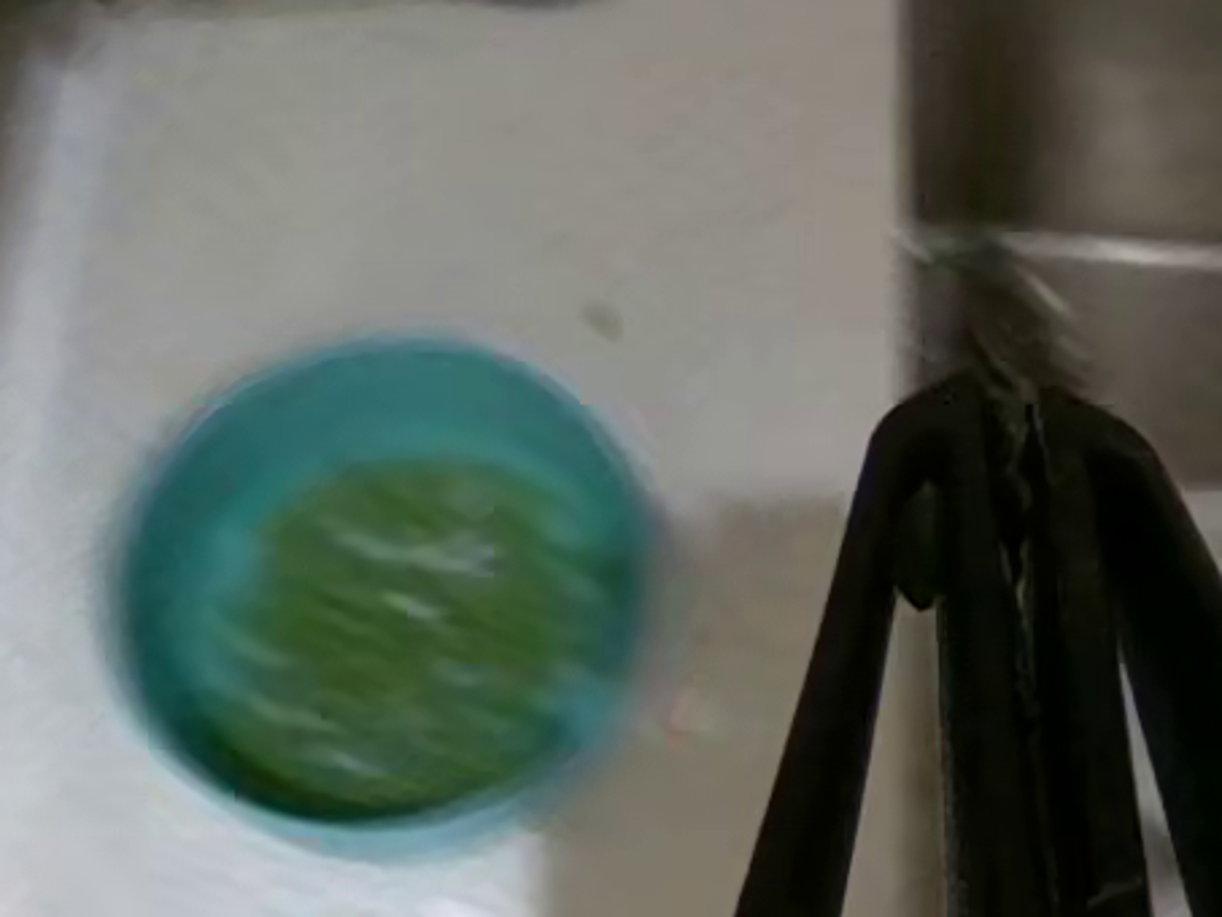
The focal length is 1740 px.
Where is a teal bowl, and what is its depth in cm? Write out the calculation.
Location: (389, 724)
Edge pixels: (175, 446), (608, 740)
Apparent size = sqrt((608 - 175)**2 + (740 - 446)**2) = 523 px
True size ~ 11.4 cm
Distance from the camera = focal length * true size / apparent size = 1740 * 11.4 / 523 = 37.9 cm
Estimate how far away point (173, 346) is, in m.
0.44
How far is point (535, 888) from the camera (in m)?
0.39
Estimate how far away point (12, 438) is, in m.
0.42
